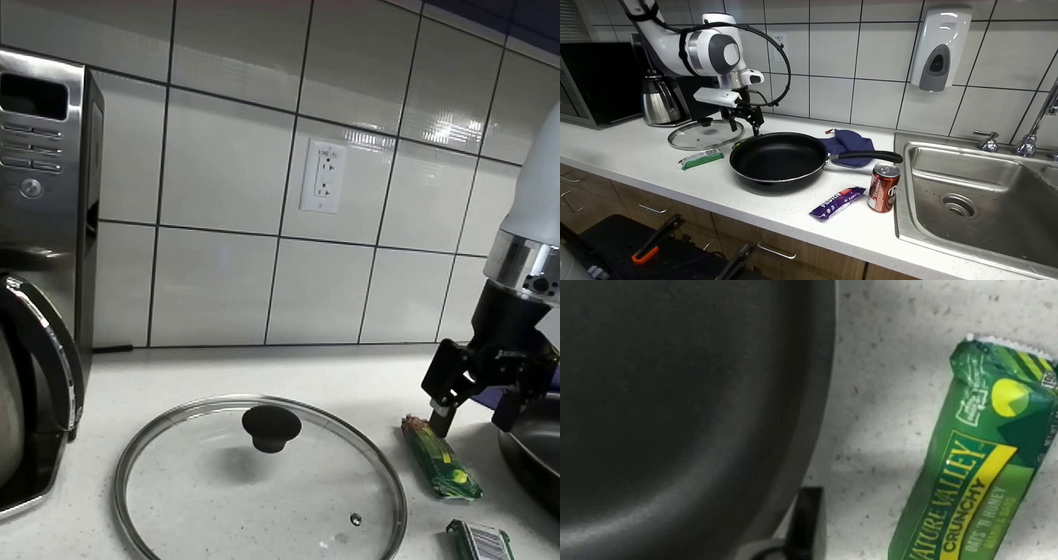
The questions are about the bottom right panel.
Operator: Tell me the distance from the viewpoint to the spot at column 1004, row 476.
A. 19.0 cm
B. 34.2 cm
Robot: A
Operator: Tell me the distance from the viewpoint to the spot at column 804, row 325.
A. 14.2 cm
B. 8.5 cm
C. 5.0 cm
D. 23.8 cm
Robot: A
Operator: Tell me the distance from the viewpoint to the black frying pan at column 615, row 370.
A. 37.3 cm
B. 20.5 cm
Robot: B
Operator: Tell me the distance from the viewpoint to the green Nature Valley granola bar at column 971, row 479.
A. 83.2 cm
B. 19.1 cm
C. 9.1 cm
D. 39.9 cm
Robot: B
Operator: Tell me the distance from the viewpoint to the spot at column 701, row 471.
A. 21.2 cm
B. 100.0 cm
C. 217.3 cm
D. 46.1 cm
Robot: A
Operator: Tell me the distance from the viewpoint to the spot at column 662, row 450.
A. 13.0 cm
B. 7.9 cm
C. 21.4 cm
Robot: C
